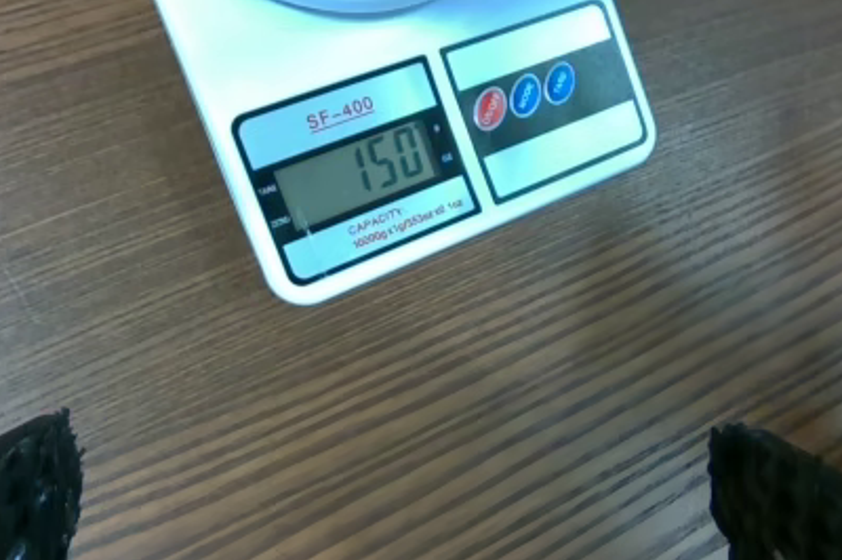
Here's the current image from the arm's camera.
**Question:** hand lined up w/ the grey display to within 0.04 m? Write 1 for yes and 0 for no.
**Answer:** 1

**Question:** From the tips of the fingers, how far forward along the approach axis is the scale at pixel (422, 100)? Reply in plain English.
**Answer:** That'd be 0.148 m.

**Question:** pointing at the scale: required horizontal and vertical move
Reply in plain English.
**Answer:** Move 0.003 m right and 0.008 m up.

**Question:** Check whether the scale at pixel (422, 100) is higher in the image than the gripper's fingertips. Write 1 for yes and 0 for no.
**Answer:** 1.

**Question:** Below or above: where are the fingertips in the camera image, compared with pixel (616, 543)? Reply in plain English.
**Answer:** The fingertips appear above pixel (616, 543) in the camera image.

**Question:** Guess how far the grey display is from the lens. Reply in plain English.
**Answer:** 0.218 m or so.

